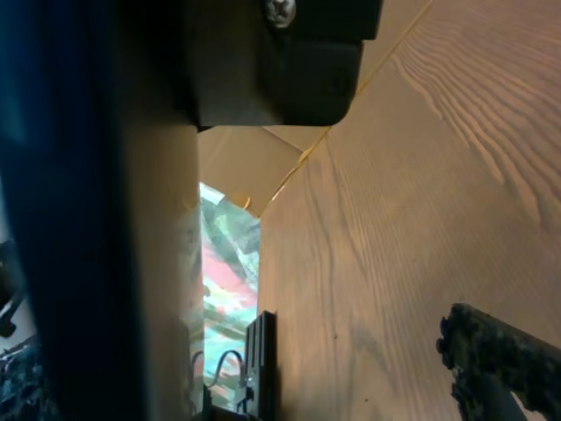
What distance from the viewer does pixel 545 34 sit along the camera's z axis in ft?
1.39

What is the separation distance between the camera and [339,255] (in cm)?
56.2

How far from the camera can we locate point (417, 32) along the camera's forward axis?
683 millimetres

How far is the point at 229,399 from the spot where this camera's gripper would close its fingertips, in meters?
0.52

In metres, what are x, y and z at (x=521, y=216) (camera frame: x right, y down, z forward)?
(0.204, 0.005, 0.344)

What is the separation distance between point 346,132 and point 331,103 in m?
0.67

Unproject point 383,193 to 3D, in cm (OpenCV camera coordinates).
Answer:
(14.1, -2.3, 54.0)

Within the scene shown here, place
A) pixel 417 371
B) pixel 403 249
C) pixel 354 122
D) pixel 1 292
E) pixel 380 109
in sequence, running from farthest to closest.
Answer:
pixel 354 122 > pixel 380 109 > pixel 403 249 > pixel 417 371 > pixel 1 292

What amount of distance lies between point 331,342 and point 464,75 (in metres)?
0.38

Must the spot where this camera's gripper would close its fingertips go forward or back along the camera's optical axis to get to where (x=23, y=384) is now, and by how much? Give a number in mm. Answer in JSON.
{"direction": "back", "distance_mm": 21}

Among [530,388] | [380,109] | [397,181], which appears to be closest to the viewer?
[530,388]

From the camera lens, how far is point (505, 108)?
0.42 metres

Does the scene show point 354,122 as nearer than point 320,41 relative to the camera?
No

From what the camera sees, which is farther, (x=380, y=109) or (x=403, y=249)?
(x=380, y=109)

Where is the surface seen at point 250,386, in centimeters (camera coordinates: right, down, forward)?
(-4.3, 25.1, 54.0)

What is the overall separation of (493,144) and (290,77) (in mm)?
389

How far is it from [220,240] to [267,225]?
0.674 ft

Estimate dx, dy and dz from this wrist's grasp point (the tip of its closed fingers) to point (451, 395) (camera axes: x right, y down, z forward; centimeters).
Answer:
(14.8, 11.5, 22.6)

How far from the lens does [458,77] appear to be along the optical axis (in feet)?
1.70

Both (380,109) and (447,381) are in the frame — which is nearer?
(447,381)

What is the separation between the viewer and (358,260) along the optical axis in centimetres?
51.8

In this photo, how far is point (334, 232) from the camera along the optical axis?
1.977 ft

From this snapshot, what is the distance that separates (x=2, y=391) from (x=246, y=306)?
1.13 m

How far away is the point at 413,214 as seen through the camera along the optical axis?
1.528 feet

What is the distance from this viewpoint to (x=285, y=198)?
2.844 feet

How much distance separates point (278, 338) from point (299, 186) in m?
0.34

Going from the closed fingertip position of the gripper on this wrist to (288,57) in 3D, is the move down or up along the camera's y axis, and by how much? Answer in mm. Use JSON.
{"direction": "up", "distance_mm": 69}
